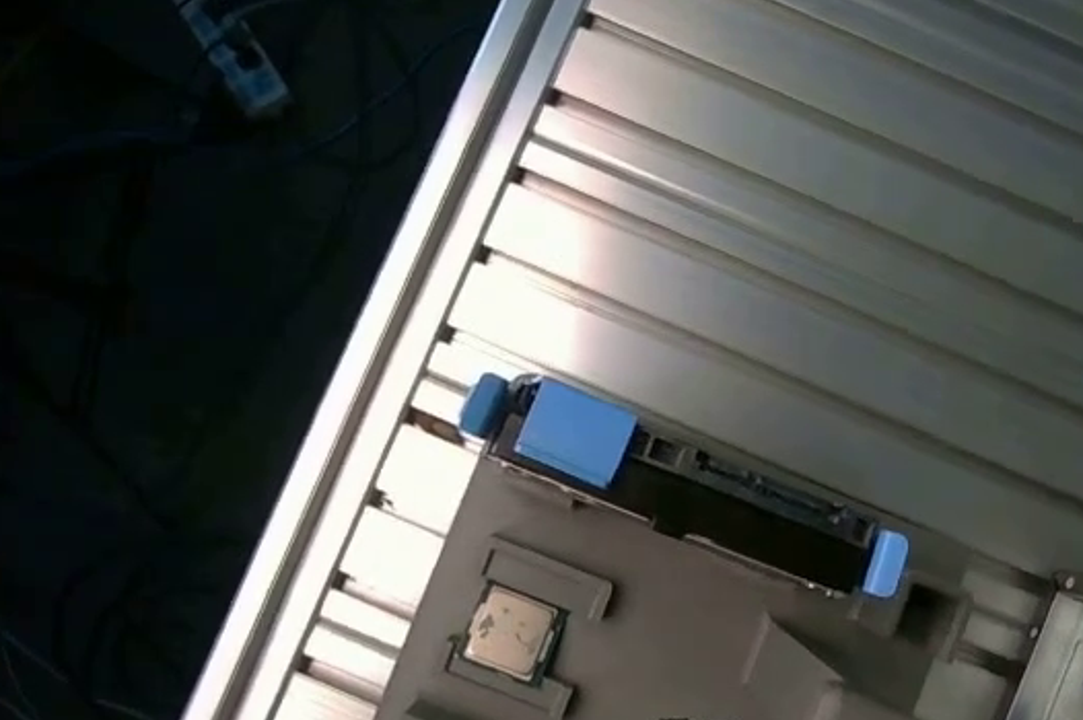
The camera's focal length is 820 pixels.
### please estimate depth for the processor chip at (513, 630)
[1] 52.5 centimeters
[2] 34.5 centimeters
[2]

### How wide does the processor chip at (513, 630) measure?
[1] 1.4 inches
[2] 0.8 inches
[1]

